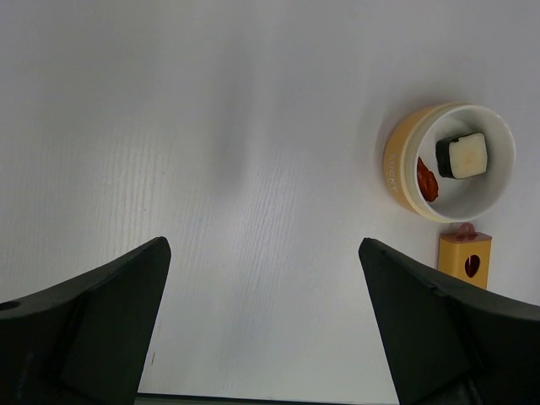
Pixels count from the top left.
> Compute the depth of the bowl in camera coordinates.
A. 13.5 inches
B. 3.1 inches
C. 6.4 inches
A
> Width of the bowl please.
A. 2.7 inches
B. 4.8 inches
B
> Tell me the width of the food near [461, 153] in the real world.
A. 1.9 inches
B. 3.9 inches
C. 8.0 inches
A
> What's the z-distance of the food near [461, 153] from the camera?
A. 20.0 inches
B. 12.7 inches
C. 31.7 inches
B
